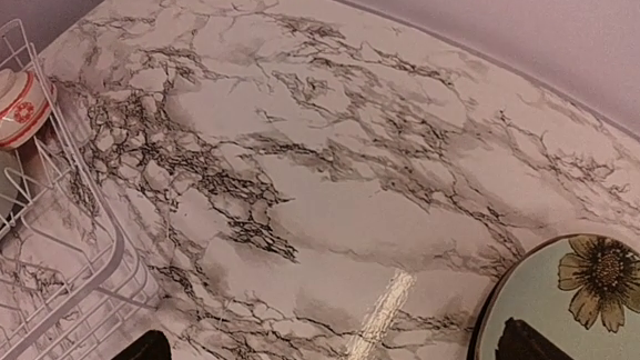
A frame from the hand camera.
Prompt: If the bowl at 18,109 were pushed directly toward the centre of the photo, which way would it move in the image, left or right?
Response: right

Prompt: If the camera were level and pointing due south, would the rack at 97,283 be toward the west or east?
Response: east

